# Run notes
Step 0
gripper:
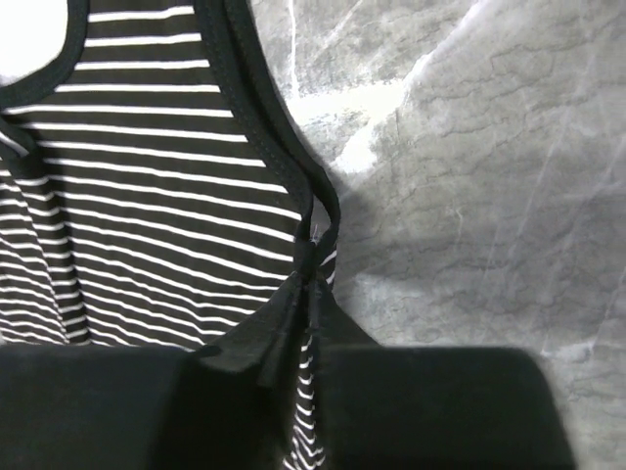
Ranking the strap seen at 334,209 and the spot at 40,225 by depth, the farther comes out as the spot at 40,225.
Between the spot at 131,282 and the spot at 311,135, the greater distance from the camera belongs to the spot at 131,282.
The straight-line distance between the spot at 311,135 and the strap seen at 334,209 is 3 centimetres.
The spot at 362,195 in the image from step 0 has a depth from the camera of 15 centimetres.
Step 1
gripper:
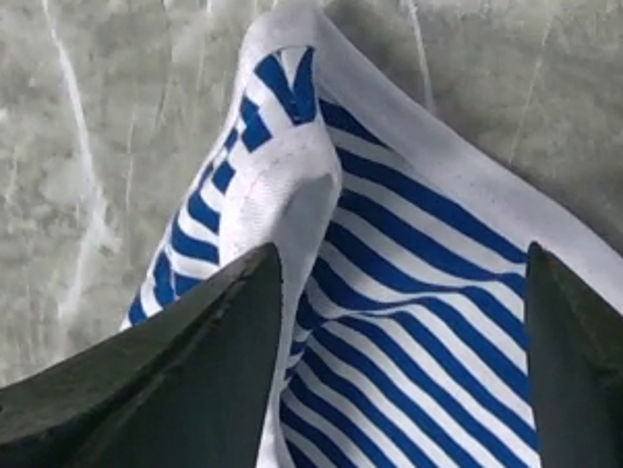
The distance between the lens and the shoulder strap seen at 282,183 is 17 centimetres.
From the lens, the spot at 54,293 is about 27 centimetres away.
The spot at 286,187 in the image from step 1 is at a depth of 17 centimetres.
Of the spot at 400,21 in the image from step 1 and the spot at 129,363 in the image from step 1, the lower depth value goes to the spot at 129,363 in the image from step 1.
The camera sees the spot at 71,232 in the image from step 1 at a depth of 25 centimetres.
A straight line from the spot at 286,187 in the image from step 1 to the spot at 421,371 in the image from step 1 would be 6 centimetres long.
